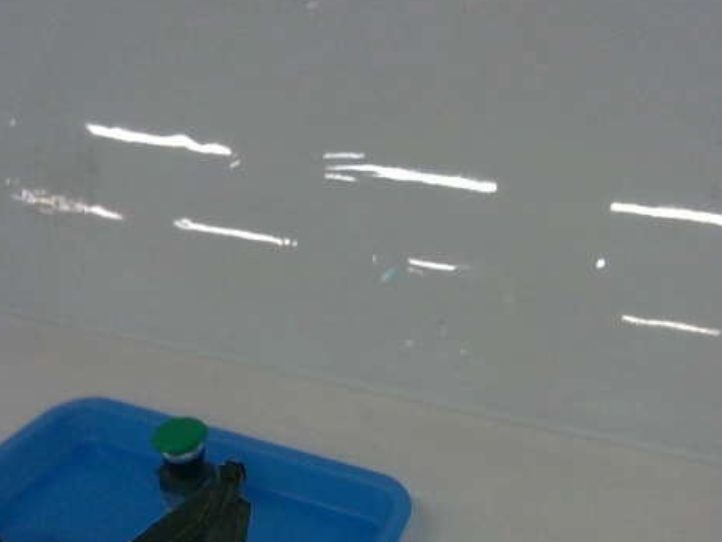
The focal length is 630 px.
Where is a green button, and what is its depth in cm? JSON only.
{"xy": [179, 434], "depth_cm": 43.9}
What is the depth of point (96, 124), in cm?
67.2
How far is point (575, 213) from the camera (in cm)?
58.2
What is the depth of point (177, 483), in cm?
44.9
